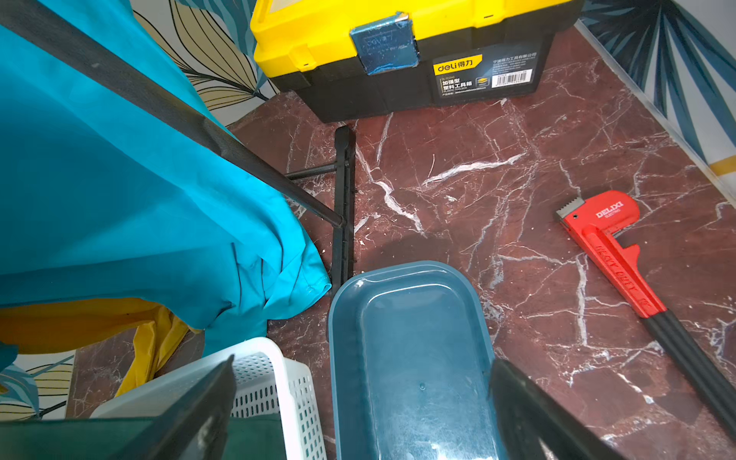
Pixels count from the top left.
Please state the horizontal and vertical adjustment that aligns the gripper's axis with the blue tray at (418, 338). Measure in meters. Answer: The in-plane displacement from the gripper axis to the blue tray at (418, 338) amounts to 0.067 meters right and 0.165 meters down.
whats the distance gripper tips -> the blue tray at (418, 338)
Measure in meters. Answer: The separation between the fingertips and the blue tray at (418, 338) measures 0.241 meters.
